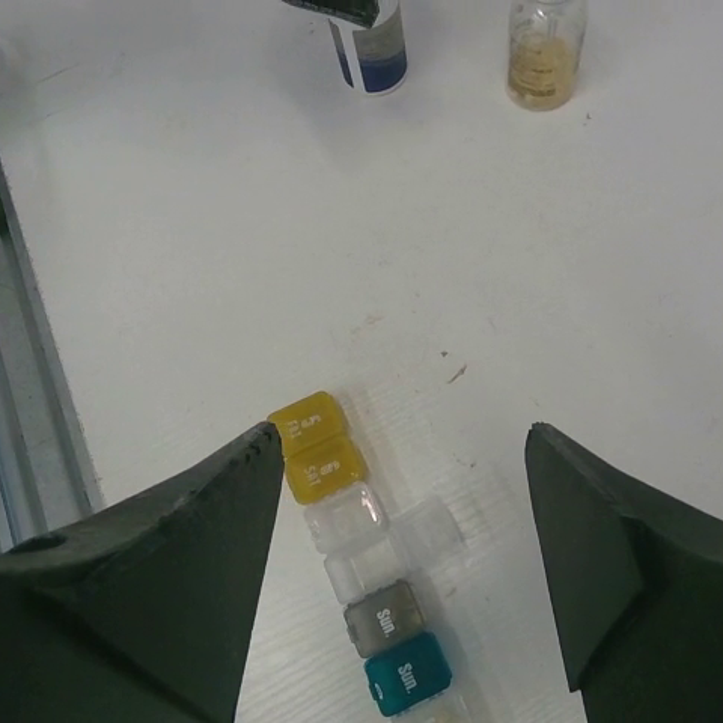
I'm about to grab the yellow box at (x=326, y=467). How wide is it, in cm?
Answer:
2.8 centimetres
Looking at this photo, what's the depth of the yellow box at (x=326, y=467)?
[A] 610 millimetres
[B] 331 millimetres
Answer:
B
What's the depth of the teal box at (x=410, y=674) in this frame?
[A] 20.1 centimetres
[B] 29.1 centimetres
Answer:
B
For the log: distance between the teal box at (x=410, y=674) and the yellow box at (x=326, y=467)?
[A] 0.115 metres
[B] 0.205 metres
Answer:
A
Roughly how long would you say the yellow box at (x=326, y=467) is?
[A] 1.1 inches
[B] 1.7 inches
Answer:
B
